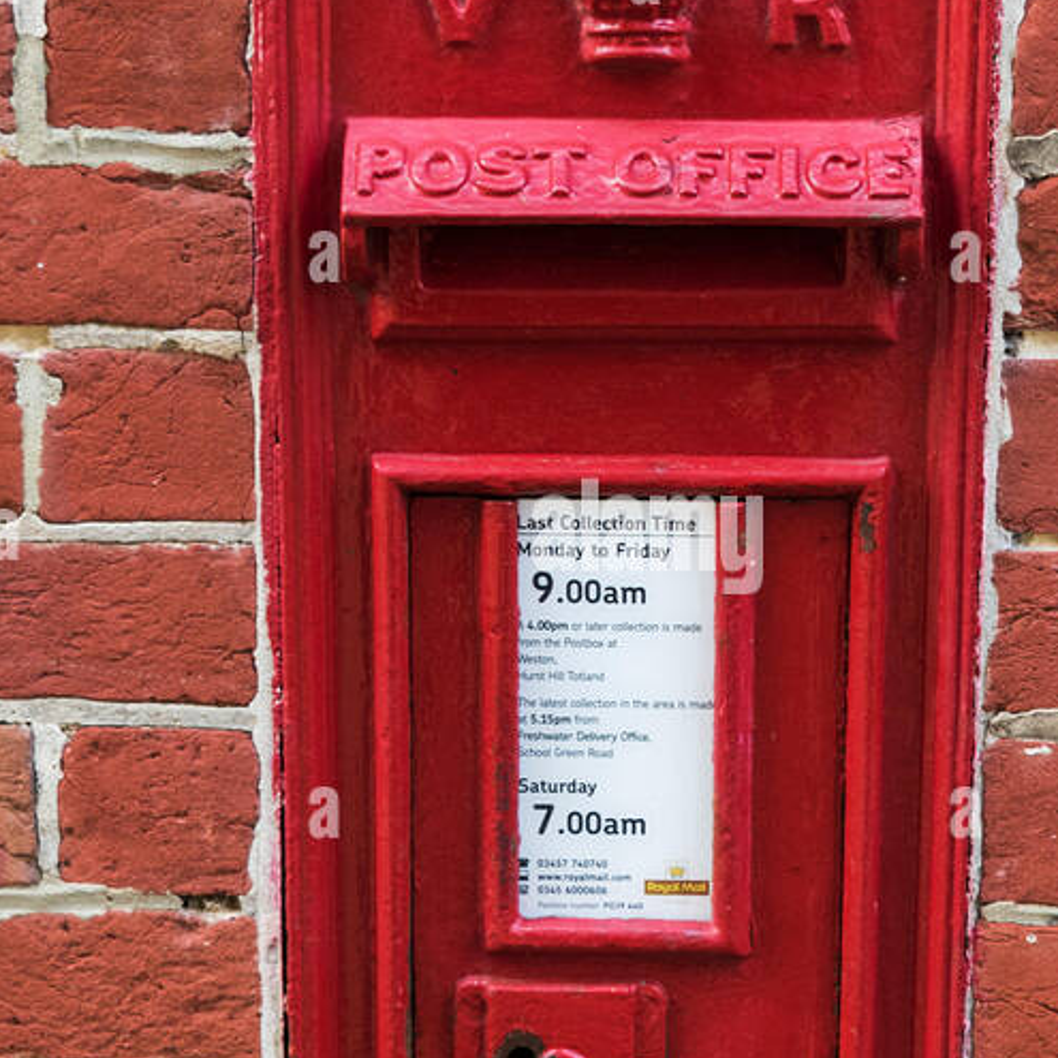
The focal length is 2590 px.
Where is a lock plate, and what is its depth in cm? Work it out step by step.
Position in the image: (561, 1046)
Edges: (458, 1041), (665, 1048)
Size in the image = √((665 − 458)² + (1048 − 1041)²) = 207 px
Real size ≈ 7.5 cm
Depth = focal length × real size ÷ size in the image = 2590 × 7.5 ÷ 207 = 93.8 cm
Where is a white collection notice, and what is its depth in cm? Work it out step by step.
Position in the image: (618, 706)
Edges: (614, 924), (618, 492)
Size in the image = √((618 − 614)² + (924 − 492)²) = 432 px
Real size ≈ 15.4 cm
Depth = focal length × real size ÷ size in the image = 2590 × 15.4 ÷ 432 = 92.3 cm
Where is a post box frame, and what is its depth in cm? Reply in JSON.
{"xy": [315, 759], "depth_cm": 93.6}
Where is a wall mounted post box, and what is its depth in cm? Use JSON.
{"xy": [629, 689], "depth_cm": 92.3}
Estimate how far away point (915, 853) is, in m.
0.95
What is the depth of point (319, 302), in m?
0.91
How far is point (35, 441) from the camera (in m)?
0.93
